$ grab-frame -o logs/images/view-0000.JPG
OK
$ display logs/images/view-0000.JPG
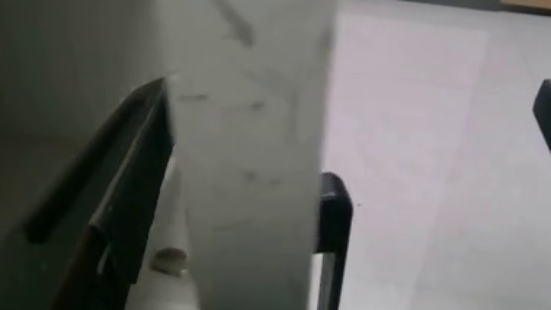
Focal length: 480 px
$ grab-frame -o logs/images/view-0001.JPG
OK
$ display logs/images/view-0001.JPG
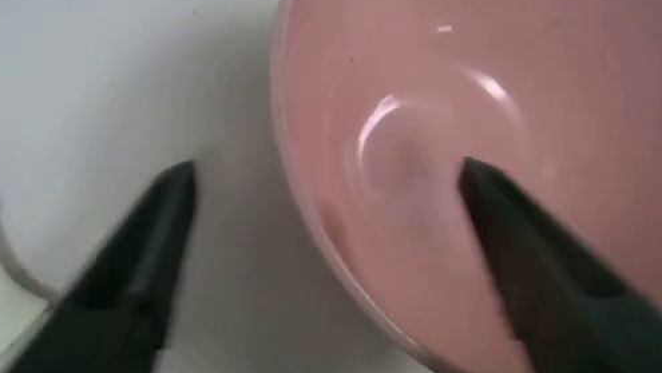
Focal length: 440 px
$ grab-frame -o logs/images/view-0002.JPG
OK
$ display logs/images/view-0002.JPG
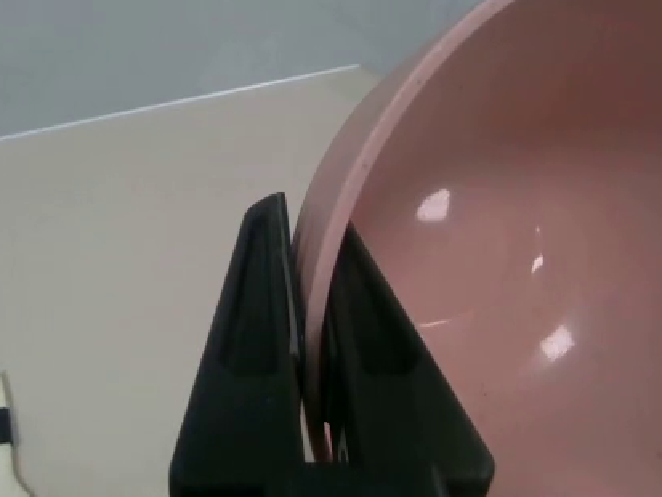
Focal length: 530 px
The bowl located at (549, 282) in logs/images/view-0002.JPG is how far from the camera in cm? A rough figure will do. Around 17 cm.
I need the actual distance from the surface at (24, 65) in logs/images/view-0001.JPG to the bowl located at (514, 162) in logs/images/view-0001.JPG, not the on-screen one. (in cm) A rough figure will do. Roughly 20 cm in a straight line.
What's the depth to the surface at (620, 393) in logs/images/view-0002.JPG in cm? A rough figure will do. It's roughly 17 cm from the lens.
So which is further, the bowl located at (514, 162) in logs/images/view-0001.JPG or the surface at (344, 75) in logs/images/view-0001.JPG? The bowl located at (514, 162) in logs/images/view-0001.JPG.
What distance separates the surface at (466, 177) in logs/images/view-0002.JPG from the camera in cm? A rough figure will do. Somewhere near 15 cm.
